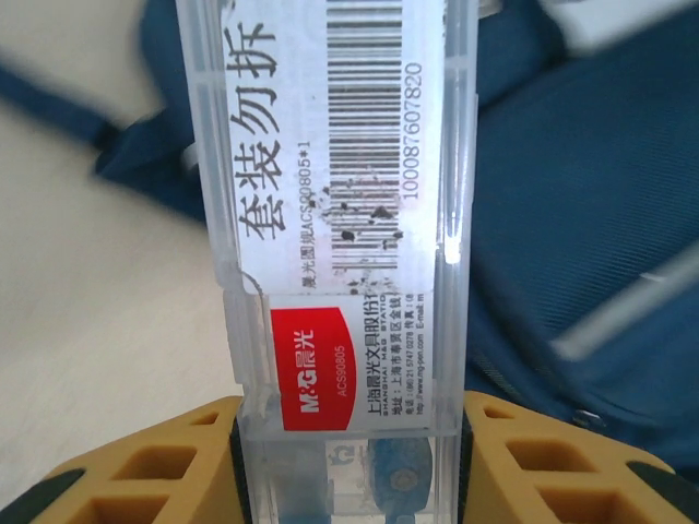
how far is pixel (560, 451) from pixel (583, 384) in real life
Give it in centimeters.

12.3

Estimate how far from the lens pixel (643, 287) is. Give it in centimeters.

18.9

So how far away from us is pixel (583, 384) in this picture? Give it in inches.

6.8

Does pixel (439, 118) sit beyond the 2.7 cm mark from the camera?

yes

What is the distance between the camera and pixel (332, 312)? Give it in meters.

0.067

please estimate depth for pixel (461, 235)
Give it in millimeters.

66

